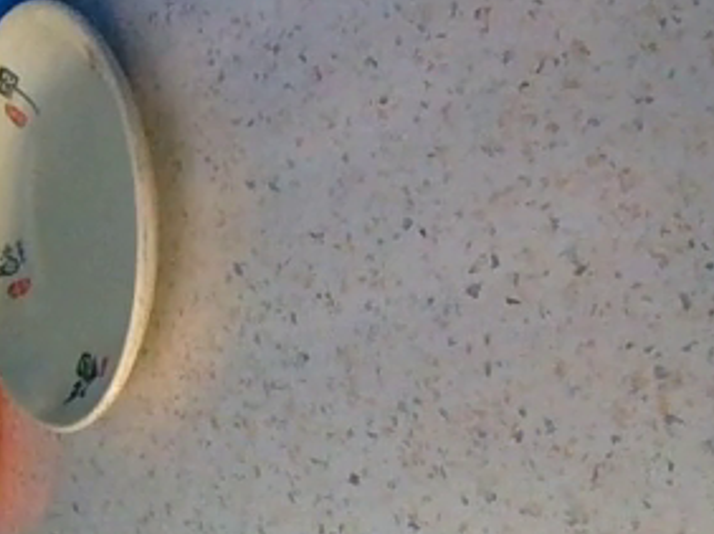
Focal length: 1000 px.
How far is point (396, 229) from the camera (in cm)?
24.9
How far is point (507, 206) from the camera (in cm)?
22.3
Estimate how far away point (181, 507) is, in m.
0.327
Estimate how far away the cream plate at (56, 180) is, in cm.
34.8
